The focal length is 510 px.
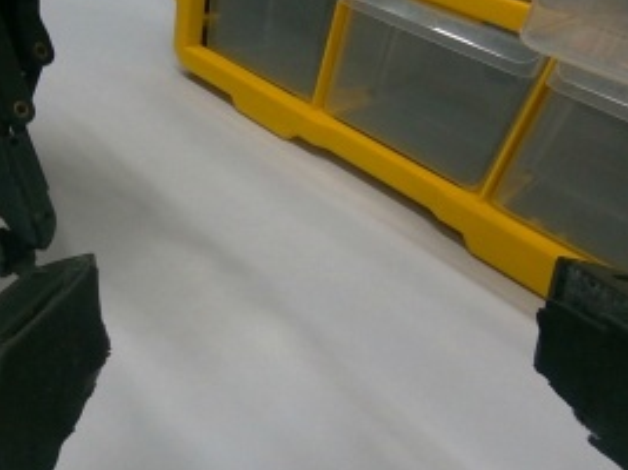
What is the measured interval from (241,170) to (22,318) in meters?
0.242

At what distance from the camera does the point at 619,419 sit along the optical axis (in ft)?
0.261

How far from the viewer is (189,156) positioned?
0.303 meters

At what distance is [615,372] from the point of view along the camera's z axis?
0.080 m

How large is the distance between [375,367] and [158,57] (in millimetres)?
329

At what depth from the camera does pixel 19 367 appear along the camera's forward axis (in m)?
0.063

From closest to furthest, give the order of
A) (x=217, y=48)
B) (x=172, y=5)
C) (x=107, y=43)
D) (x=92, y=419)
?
(x=92, y=419) < (x=217, y=48) < (x=107, y=43) < (x=172, y=5)

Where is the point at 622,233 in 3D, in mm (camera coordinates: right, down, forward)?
(142, 0, 250)

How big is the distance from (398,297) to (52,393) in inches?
7.48

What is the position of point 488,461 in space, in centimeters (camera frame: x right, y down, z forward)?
(6.1, 8.0, 18.3)

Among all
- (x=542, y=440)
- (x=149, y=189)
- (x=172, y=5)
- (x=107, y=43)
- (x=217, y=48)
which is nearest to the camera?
(x=542, y=440)

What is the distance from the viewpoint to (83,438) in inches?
5.94

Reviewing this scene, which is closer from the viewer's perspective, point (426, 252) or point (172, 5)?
point (426, 252)

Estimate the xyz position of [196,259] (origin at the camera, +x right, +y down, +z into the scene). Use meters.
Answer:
(-0.054, 0.011, 0.231)

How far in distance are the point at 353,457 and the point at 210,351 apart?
0.211ft

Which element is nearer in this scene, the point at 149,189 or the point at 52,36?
the point at 149,189

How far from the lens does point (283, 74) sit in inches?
13.58

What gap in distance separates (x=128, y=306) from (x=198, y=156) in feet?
0.432

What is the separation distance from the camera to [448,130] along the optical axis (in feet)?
0.940

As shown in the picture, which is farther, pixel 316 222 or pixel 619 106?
pixel 316 222

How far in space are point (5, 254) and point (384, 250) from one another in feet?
0.580

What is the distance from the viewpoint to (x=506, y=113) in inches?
10.35

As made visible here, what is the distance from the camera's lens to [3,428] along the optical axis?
0.058m
